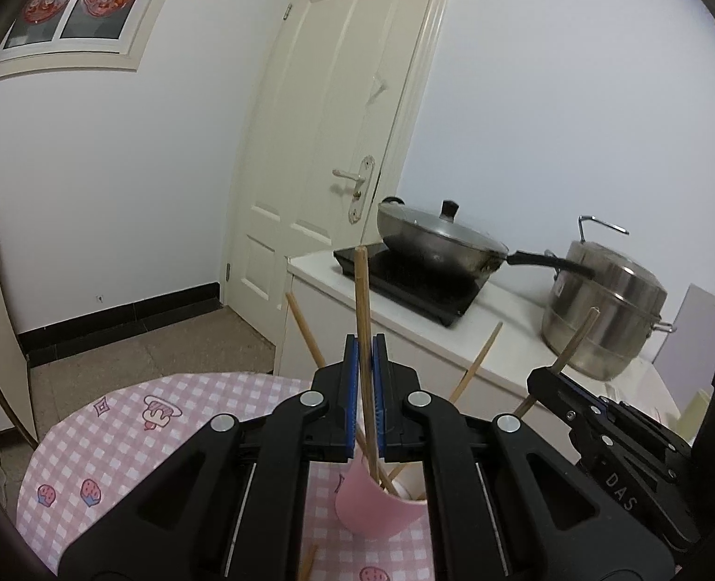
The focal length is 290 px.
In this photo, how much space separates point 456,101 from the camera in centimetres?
72.9

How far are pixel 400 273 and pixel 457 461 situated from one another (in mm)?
517

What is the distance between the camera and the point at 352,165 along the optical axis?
3.239 ft

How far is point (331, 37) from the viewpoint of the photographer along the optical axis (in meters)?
0.887

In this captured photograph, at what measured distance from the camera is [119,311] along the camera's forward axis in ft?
3.723

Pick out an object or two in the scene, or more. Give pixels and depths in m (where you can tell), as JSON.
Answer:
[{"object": "pink checked worktop", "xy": [120, 436]}, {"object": "pink cup", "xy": [377, 506], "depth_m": 0.166}, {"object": "wooden chopstick", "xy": [364, 338], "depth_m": 0.119}]

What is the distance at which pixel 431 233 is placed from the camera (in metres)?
0.506

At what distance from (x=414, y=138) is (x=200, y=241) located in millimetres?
1245

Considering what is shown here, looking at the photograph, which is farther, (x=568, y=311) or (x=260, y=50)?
(x=260, y=50)

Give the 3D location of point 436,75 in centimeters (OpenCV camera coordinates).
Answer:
(25.7, -70.4, 73.3)

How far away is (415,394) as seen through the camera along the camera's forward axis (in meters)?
0.083

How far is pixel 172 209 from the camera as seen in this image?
3.952 feet

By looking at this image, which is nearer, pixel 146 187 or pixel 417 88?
pixel 417 88

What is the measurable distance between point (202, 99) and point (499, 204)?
54.65 inches

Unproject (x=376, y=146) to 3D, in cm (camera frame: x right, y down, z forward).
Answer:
(6.4, -50.1, 91.6)

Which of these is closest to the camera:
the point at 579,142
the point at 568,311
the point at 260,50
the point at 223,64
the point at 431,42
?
the point at 568,311

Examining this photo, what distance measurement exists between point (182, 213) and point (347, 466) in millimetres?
1460

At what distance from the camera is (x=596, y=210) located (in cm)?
58.5
